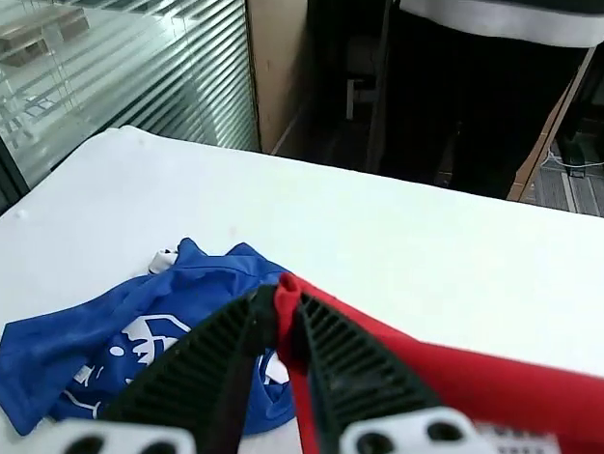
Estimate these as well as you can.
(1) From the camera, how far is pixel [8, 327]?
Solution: Around 42.3 centimeters.
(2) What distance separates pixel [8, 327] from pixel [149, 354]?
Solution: Just about 14.6 centimeters.
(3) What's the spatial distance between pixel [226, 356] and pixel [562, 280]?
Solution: I get 52.2 centimeters.
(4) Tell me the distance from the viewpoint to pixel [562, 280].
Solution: I'd estimate 50.8 centimeters.
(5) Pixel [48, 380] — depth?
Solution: Depth: 38.4 centimeters.
